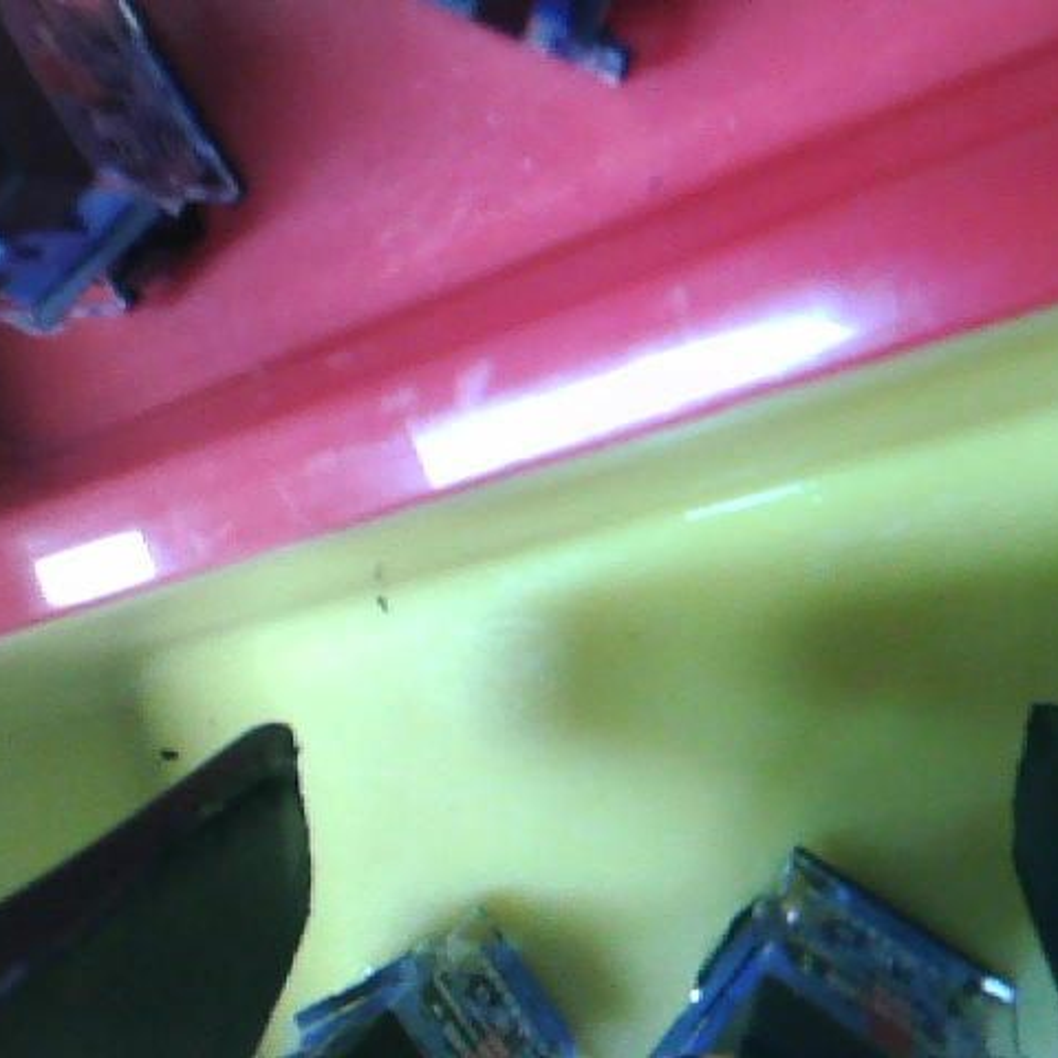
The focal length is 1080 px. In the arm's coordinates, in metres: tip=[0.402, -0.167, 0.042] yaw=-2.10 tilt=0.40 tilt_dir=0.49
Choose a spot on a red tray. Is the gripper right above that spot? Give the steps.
Red tray: pixel (494, 263)
Spot straight below the gripper: (747, 723)
Error right in the image ≈ -0.031 m
Error up in the image ≈ 0.058 m
Image right, in the arm's axes = (cos(yaw), sin(yaw)) = (cos(-2.10), sin(-2.10)) = (-0.505, -0.863)
Image up, in the arm's axes = (-sin(yaw), cos(yaw)) = (0.863, -0.505)
Move = error right × image right + error up × image up = -0.031 × (-0.505, -0.863) + 0.058 × (0.863, -0.505) = (0.066, -0.003) m
Target = tip + move = (0.402, -0.167) + (0.066, -0.003) = (0.468, -0.170) m
Distance to move = √(0.066² + (-0.003)²) = 0.066 m
Lined up (within 0.02 m)? 0.066 ≥ 0.02, so no
